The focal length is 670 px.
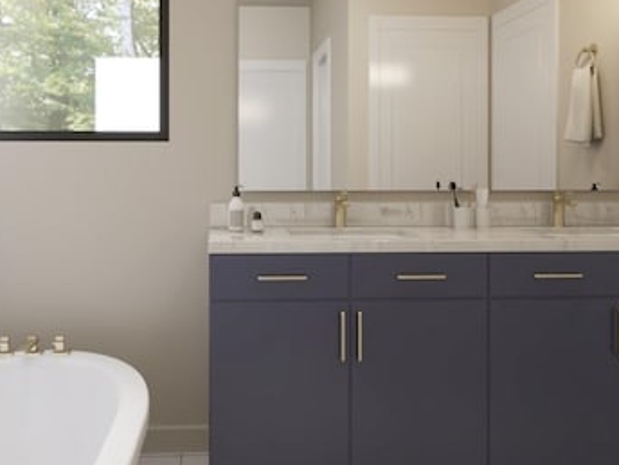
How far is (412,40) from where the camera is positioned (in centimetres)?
281

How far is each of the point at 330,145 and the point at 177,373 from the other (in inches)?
45.3

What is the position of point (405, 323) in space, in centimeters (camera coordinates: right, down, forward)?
(32, 30, 233)

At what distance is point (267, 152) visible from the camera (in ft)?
9.08

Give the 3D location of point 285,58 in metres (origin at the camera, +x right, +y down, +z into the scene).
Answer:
(-0.10, -0.72, 2.74)

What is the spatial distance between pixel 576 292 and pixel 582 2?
130 centimetres

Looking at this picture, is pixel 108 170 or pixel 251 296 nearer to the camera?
pixel 251 296

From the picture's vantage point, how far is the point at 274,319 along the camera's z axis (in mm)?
2265

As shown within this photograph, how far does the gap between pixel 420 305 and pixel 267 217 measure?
2.61 feet

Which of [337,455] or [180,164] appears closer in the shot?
[337,455]

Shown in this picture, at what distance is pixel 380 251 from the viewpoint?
232 cm

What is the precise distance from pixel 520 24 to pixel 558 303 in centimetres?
121

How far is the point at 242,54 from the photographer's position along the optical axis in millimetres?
2715

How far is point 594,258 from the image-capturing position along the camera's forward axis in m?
2.42

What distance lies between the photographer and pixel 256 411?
2273mm

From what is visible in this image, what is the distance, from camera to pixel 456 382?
2355 mm

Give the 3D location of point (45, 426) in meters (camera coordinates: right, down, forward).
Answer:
(-0.89, 0.65, 2.23)

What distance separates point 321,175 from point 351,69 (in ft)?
1.50

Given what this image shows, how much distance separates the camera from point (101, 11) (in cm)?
273

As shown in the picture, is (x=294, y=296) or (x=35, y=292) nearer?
(x=294, y=296)

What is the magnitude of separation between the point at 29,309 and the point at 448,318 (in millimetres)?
1652
